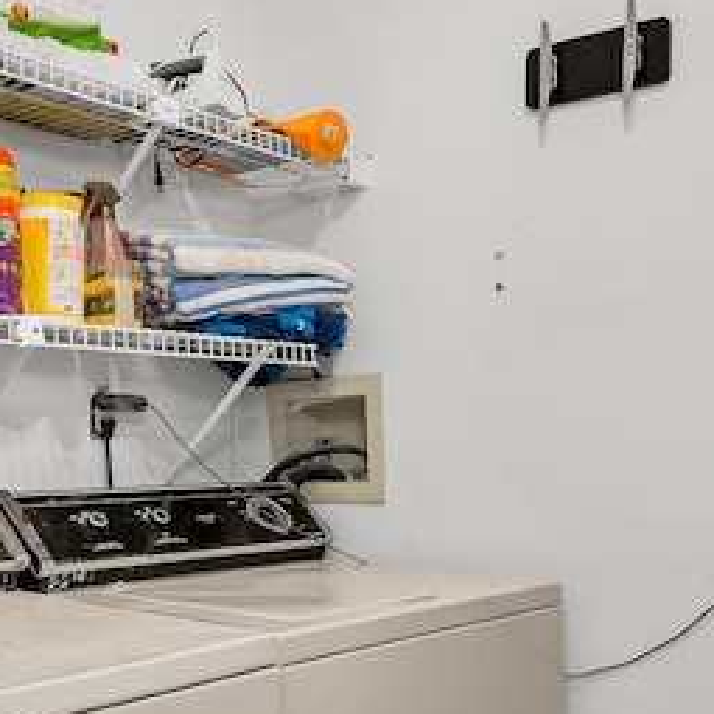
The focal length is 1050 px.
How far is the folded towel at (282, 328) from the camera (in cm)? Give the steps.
Opposite edges: (196, 332), (344, 307)
Actual span ≈ 29.9 cm
Span in pixels = √((344 - 196)² + (332 - 307)²) = 150 px
Depth = focal length × actual span / span in pixels = 1050 × 29.9 / 150 = 209.3 cm
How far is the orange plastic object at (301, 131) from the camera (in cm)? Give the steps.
Opposite edges: (256, 126), (341, 113)
Actual span ≈ 17.0 cm
Span in pixels = √((341 - 256)² + (126 - 113)²) = 86 px
Depth = focal length × actual span / span in pixels = 1050 × 17.0 / 86 = 207.6 cm
